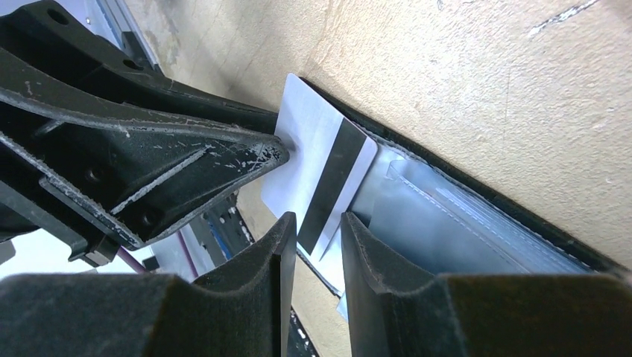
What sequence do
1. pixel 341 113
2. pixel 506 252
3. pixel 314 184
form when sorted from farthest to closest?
1. pixel 314 184
2. pixel 341 113
3. pixel 506 252

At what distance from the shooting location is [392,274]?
0.251ft

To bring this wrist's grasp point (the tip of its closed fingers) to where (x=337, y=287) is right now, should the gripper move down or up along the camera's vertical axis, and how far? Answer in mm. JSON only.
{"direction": "down", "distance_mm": 39}

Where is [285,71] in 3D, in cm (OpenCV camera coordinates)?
(-1.8, -5.5, 15.9)

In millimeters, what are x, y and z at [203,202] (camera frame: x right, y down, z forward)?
(-55, 9, 151)

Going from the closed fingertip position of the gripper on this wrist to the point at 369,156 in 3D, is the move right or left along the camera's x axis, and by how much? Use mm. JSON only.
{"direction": "right", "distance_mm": 20}

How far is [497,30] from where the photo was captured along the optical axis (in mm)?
83

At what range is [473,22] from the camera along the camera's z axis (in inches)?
3.43

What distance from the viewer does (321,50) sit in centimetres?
13.5

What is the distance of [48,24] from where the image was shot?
0.135 m

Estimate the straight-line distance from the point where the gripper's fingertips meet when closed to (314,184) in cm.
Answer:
1.5

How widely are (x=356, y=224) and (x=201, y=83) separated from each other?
7.35 inches

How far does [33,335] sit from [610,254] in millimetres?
110

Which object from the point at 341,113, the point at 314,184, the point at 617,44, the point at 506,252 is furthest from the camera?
the point at 314,184

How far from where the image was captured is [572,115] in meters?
0.076

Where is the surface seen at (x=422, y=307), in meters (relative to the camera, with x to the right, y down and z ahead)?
(0.013, 0.016, 0.042)

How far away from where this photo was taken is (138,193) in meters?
0.145

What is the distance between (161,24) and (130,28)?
100 mm

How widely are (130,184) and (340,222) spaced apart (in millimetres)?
96

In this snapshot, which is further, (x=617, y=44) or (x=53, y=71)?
(x=53, y=71)

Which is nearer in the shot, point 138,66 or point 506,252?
point 506,252

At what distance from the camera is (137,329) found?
0.101 feet

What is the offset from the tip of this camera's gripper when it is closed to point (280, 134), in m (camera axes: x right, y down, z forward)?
(-0.019, -0.040, 0.011)

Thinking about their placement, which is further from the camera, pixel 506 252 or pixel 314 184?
pixel 314 184

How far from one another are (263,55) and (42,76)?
93mm

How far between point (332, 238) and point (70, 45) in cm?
14.3

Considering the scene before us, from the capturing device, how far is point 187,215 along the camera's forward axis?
0.151 meters
